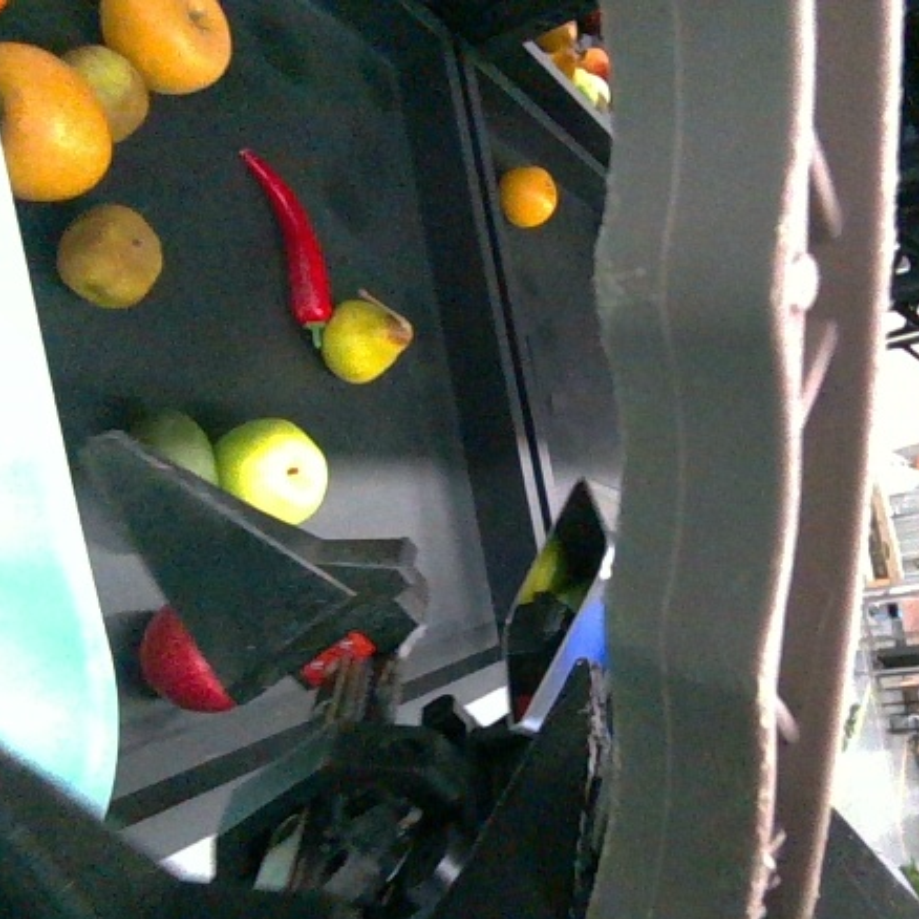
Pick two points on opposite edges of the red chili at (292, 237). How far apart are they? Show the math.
Actual size ≈ 13.7 cm
Edges: (269, 167), (322, 326)
Apparent size = √((322 - 269)² + (326 - 167)²) = 168 px
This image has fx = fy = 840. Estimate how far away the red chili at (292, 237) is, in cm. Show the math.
Depth = focal length × actual size / apparent size = 840 × 13.7 / 168 = 68.5 cm
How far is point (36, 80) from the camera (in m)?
0.453
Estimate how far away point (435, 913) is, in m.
0.062
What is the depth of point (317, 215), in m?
0.766
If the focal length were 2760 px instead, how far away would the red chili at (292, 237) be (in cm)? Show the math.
Depth = focal length × actual size / apparent size = 2760 × 13.7 / 168 = 225.1 cm
